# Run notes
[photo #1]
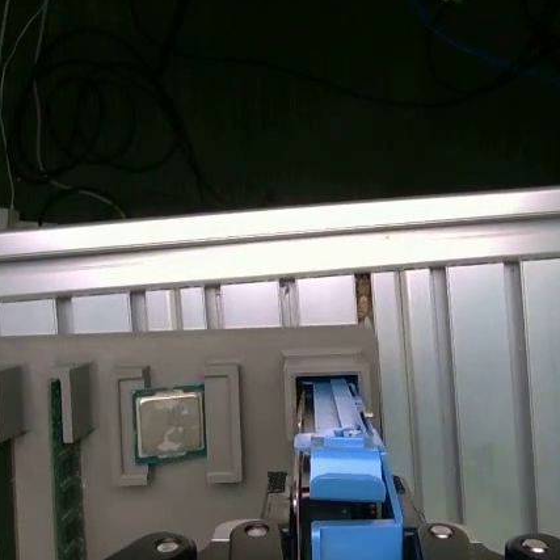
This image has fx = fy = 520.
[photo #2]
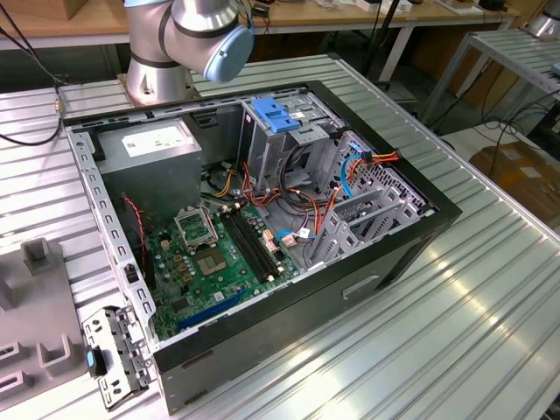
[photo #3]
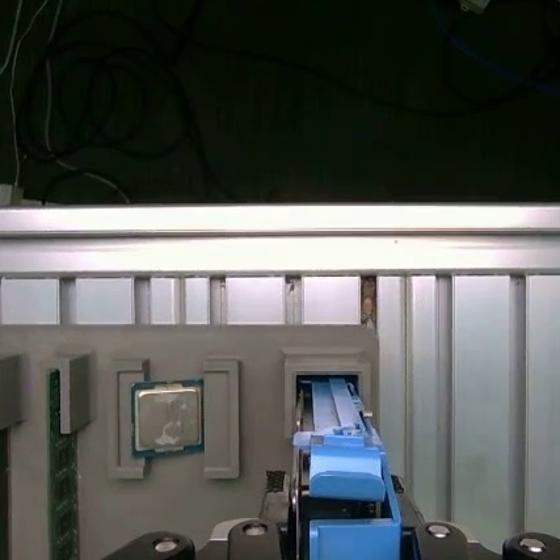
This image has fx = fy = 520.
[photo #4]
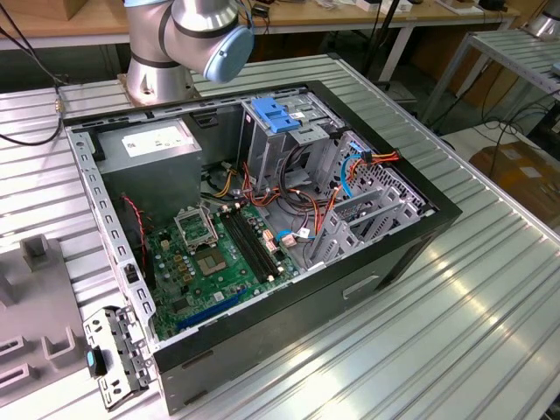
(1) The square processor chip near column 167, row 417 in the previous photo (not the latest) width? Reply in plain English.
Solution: It's about 3.4 cm across.
